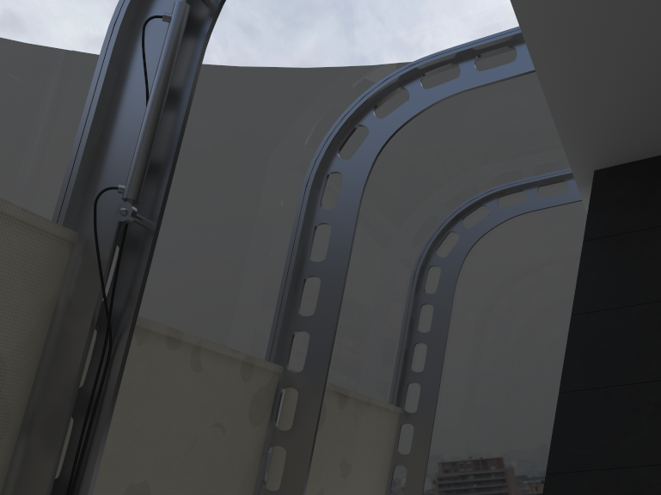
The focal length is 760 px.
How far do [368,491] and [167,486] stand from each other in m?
2.27

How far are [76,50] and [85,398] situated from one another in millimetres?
1184

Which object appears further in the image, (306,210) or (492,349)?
(492,349)

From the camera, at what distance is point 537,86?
14.5 feet

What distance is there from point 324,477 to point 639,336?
1.97m

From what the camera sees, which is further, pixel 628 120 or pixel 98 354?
pixel 628 120

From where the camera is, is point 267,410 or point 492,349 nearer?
point 267,410

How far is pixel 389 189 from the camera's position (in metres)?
4.97

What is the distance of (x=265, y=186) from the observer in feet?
12.4

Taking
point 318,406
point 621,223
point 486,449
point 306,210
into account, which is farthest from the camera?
point 486,449

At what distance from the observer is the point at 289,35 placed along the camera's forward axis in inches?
139

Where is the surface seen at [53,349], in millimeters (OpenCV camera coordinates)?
(-914, 336, 2484)

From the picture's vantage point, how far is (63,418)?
7.81 ft

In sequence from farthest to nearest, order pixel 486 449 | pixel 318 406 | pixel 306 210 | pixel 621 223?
pixel 486 449 → pixel 621 223 → pixel 306 210 → pixel 318 406

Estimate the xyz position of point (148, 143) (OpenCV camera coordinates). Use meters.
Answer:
(-0.61, -0.35, 2.53)

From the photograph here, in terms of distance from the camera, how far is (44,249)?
2438 mm

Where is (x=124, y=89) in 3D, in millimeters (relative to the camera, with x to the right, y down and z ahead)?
(-740, -566, 2709)

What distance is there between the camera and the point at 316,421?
378cm

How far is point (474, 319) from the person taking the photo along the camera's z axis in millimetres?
5594

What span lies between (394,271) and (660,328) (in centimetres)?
179

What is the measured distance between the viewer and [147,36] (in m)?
2.74

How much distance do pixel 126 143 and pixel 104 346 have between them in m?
0.71

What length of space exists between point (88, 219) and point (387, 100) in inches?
84.4
